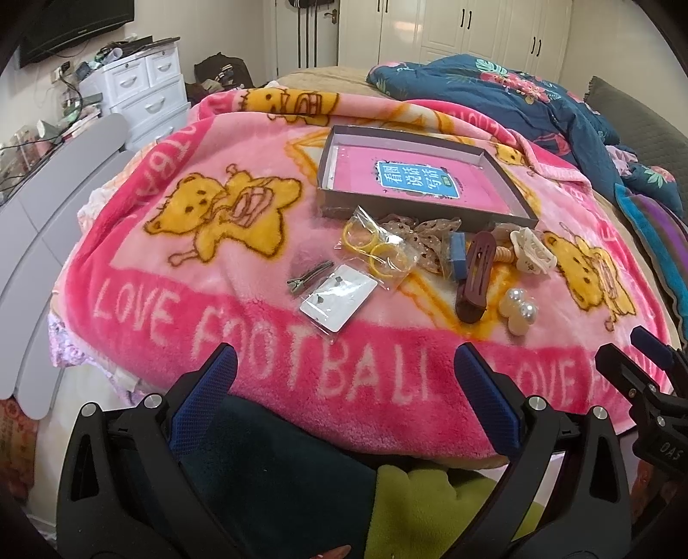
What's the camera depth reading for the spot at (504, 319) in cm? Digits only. 23.5
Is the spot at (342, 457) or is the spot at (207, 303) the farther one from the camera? spot at (207, 303)
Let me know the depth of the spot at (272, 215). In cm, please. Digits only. 30.3
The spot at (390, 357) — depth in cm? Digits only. 20.6
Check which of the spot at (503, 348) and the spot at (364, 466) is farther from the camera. spot at (503, 348)
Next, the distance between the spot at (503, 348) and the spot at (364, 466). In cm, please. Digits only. 16.8
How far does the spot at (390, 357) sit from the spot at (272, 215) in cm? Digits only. 20.9
